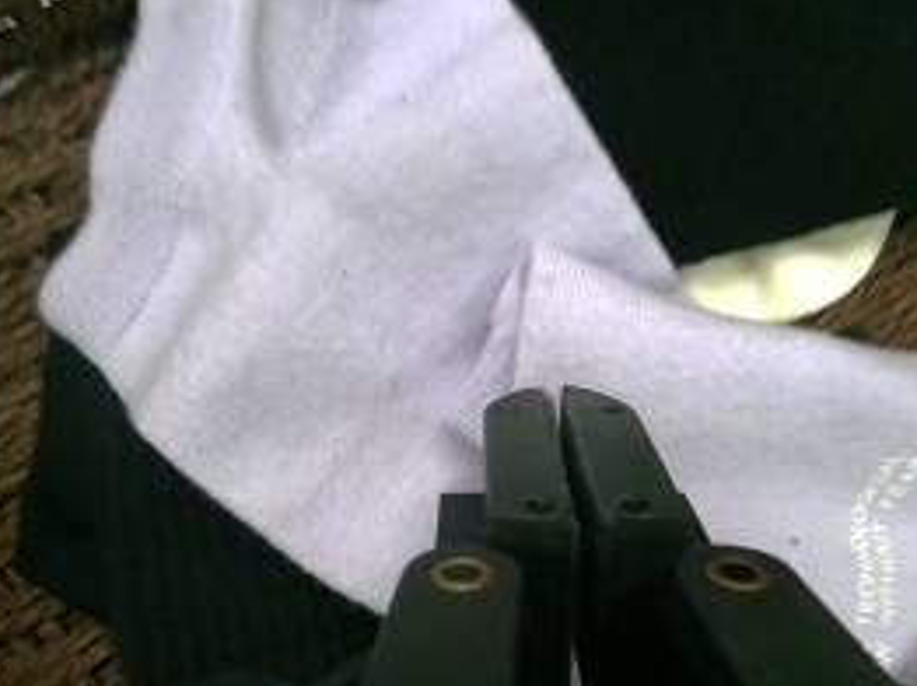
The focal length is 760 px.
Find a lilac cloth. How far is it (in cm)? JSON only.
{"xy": [327, 320], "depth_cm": 11.6}
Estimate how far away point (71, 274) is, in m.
0.122
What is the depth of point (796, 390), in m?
0.098
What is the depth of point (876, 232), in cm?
14.1
